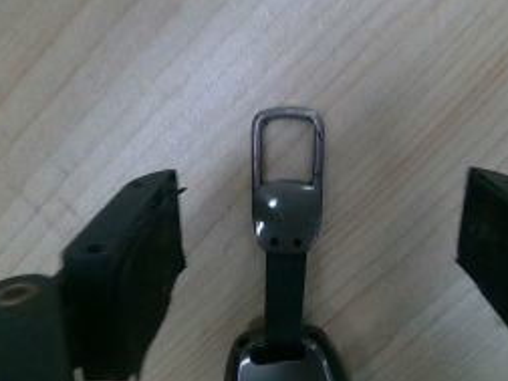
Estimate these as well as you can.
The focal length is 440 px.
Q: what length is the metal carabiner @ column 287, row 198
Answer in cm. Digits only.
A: 4.2
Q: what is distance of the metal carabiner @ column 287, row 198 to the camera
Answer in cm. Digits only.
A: 12.4
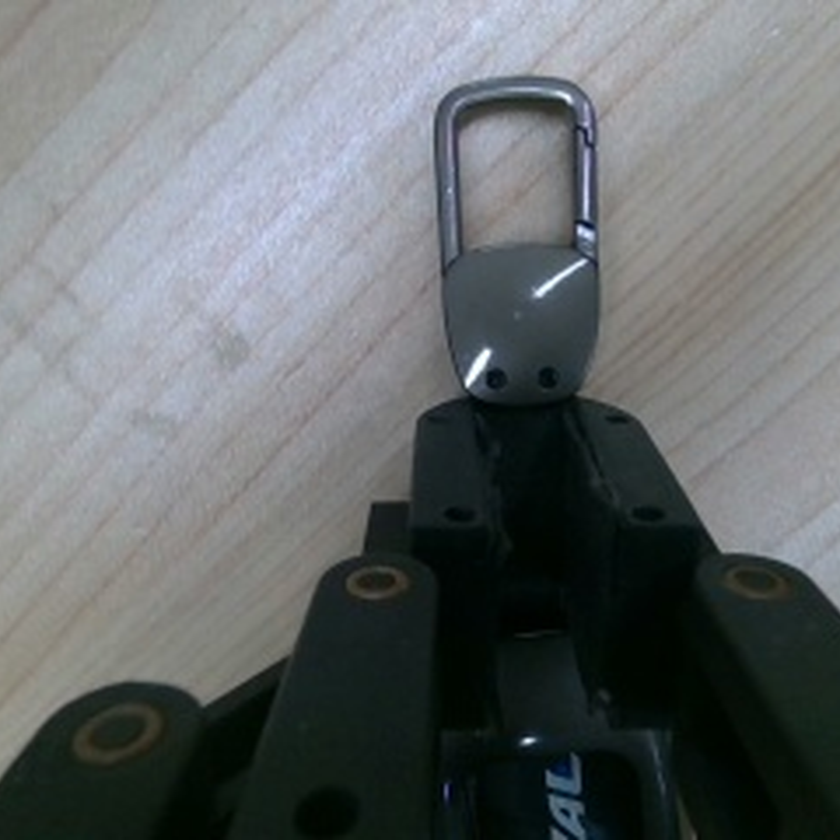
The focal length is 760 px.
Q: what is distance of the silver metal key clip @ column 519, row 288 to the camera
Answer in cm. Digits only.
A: 8.6
